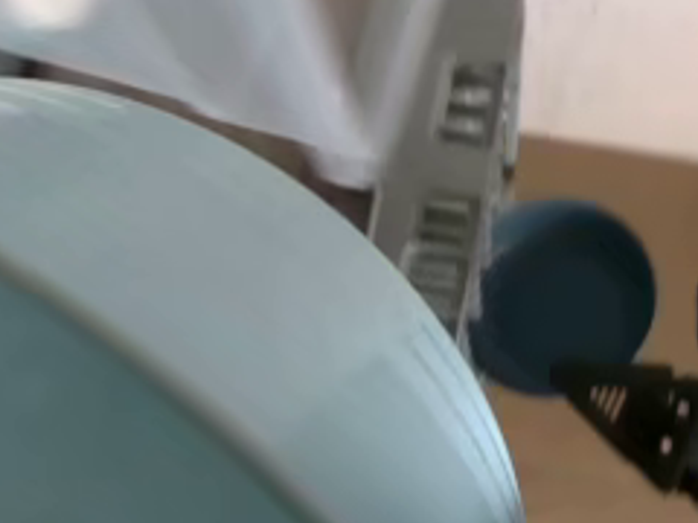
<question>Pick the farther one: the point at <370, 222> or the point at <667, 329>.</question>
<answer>the point at <667, 329></answer>
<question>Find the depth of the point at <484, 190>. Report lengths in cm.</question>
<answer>about 60.2 cm</answer>
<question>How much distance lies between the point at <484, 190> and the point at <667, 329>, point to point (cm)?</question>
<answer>about 59.6 cm</answer>
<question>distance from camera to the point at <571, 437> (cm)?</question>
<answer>about 111.3 cm</answer>
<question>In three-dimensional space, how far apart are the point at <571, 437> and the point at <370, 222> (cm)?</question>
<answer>about 61.9 cm</answer>
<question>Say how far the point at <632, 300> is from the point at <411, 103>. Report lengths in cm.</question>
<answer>about 39.4 cm</answer>
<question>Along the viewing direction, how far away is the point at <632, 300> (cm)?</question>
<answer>about 90.2 cm</answer>
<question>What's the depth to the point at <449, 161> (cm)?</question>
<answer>about 60.9 cm</answer>
